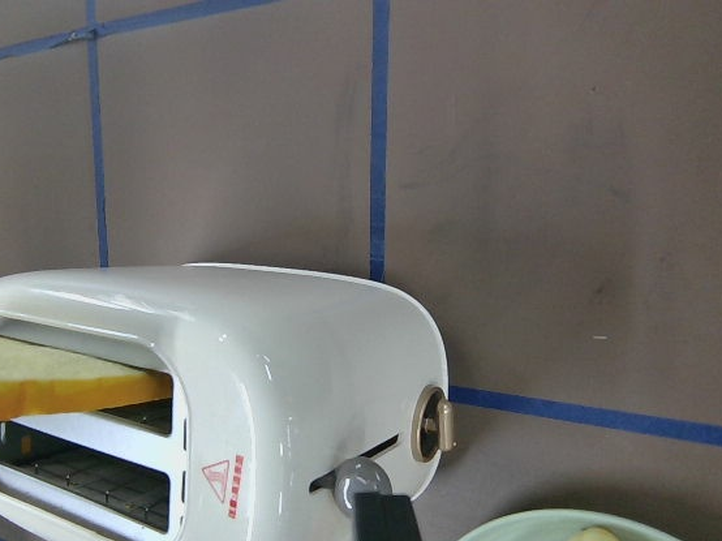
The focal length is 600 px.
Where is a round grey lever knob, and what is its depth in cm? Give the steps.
Position in the image: (357, 475)
Edge pixels: (334, 496), (382, 468)
Span in the image = √((382 - 334)² + (496 - 468)²) = 56 px
Real span ≈ 2.1 cm
Depth = focal length · real span / span in the image = 600 · 2.1 / 56 = 22.5 cm
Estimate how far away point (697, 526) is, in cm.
29.8
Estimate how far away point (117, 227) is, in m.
0.47
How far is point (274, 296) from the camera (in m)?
0.27
